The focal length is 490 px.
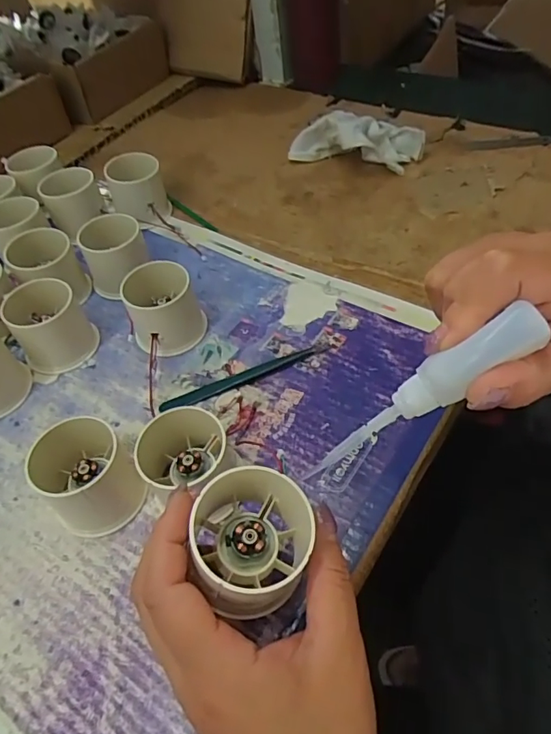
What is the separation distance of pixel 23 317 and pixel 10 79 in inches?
14.36

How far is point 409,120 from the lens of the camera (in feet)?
1.874

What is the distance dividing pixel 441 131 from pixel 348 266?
25.4 cm

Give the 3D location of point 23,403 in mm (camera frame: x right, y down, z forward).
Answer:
(-186, 27, 360)

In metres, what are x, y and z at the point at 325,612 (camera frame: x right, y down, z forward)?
(0.020, 0.099, 0.196)

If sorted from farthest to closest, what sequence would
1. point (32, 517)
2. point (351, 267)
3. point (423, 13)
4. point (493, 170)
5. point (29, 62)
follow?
1. point (423, 13)
2. point (29, 62)
3. point (493, 170)
4. point (351, 267)
5. point (32, 517)

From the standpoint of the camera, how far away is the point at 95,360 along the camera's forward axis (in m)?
0.379

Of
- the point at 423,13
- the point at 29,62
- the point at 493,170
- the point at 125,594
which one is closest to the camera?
the point at 125,594

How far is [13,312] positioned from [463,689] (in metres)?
0.404

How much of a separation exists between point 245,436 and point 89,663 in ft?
0.485

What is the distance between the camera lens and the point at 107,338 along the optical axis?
394mm

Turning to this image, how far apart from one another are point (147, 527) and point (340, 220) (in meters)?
0.322

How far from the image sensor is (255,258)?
0.439m

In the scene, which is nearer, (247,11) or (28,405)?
(28,405)

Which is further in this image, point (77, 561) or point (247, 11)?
point (247, 11)

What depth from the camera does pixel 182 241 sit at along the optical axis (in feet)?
1.507

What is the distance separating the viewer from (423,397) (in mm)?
205

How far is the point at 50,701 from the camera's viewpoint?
240 millimetres

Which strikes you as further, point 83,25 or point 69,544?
point 83,25

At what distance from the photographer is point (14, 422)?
349mm

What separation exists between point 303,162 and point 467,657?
18.60 inches

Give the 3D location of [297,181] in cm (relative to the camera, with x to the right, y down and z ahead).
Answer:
(2.3, -19.4, 51.1)

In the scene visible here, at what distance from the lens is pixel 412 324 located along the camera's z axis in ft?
1.216
